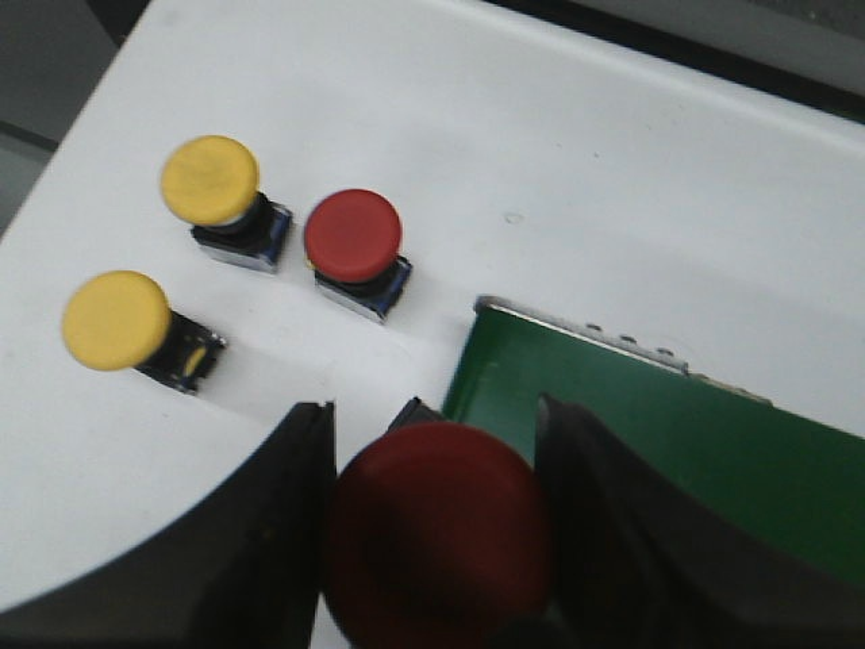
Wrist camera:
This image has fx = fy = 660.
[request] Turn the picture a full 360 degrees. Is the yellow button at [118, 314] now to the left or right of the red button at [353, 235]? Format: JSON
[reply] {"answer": "left"}
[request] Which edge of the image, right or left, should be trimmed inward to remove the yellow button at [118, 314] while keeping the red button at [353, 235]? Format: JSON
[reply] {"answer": "left"}
